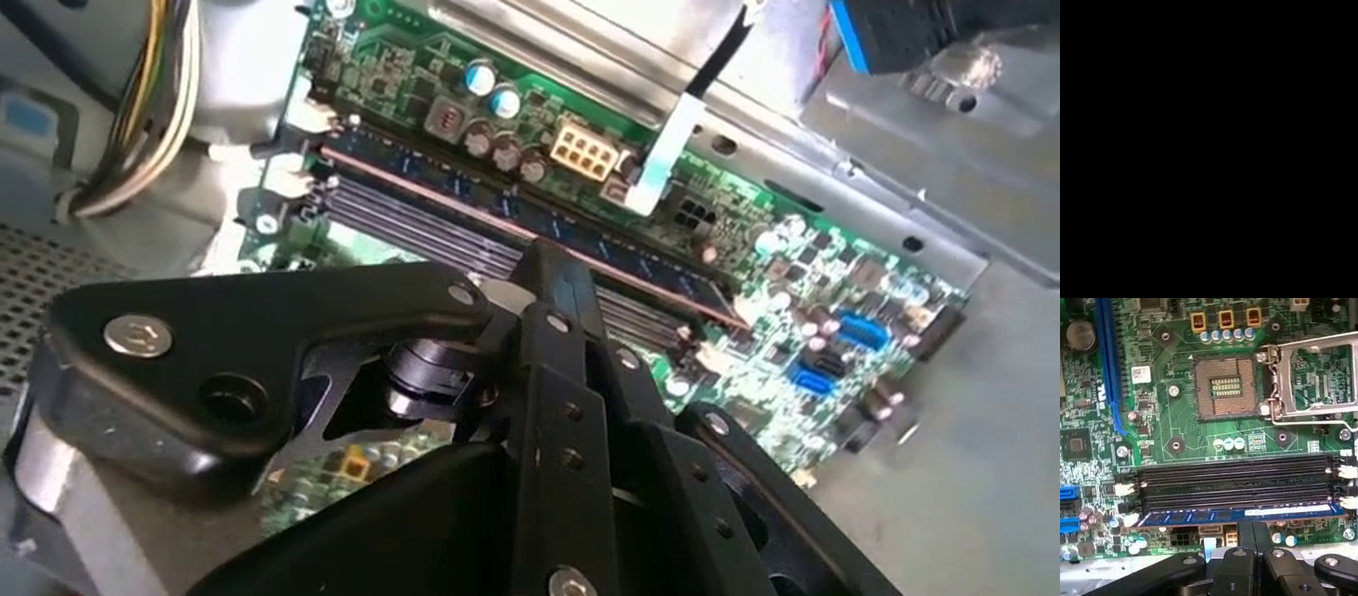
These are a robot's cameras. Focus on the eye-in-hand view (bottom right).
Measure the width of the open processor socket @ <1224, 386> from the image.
Just about 4.0 centimeters.

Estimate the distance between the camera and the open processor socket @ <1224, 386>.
It's roughly 21.6 centimeters from the lens.

